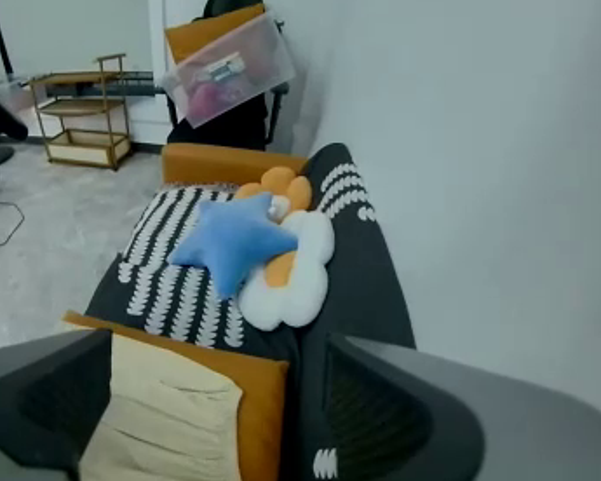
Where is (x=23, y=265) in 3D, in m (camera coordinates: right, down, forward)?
(-1.374, 0.183, 0.875)

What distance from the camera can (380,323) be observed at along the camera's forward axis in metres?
0.470

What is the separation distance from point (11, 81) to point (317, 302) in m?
3.070

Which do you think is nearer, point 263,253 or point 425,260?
point 425,260

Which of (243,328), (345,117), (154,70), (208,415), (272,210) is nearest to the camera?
(208,415)

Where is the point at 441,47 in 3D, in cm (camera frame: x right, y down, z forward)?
(27.1, -32.0, 39.5)

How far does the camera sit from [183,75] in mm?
952

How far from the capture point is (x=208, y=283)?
0.703m

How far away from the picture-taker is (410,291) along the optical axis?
46.2 centimetres

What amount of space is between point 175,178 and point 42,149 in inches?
74.30

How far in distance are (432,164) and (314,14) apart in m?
1.350

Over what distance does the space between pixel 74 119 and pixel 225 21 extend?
4.922 ft

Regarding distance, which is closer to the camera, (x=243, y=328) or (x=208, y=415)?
(x=208, y=415)

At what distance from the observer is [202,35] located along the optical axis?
103.8 cm

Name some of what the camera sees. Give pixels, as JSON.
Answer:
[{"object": "shorts", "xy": [161, 452]}]

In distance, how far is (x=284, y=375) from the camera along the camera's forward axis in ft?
1.884

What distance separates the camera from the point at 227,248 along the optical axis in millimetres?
660

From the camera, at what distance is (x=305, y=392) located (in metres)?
0.547
